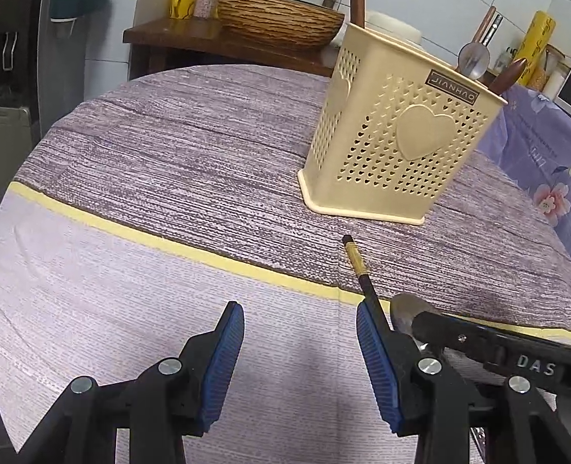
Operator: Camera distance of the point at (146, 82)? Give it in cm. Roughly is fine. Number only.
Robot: 37
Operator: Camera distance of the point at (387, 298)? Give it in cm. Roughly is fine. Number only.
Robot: 22
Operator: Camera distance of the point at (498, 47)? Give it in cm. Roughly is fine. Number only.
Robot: 95
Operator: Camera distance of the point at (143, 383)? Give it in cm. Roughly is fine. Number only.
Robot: 7
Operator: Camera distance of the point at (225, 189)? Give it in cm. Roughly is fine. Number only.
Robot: 26
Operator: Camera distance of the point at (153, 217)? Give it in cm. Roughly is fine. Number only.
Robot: 22
